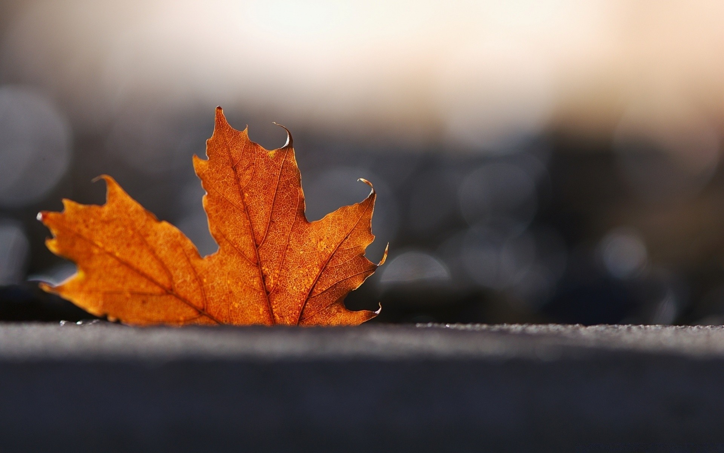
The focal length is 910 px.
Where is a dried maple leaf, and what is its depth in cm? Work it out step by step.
Pixel: (244, 259)
Edges: (51, 250), (372, 238)
Span in pixels = sqrt((372 - 51)**2 + (250 - 238)**2) = 321 px
Physical span ~ 8.5 cm
Depth = focal length * physical span / span in pixels = 910 * 8.5 / 321 = 24.1 cm
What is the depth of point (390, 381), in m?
0.160
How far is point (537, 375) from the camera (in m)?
0.162
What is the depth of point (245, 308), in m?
0.245
